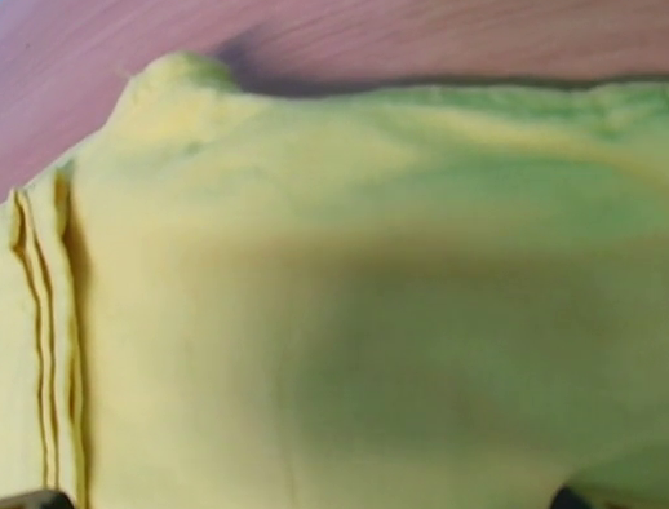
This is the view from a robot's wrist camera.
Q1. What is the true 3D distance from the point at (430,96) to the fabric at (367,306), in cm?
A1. About 5.6 cm.

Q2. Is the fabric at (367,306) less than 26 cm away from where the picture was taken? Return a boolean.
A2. True

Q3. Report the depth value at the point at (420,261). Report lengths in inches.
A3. About 4.8 in.

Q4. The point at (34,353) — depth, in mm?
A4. About 195 mm.

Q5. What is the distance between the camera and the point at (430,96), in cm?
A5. About 13.4 cm.

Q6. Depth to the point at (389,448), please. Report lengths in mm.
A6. About 119 mm.

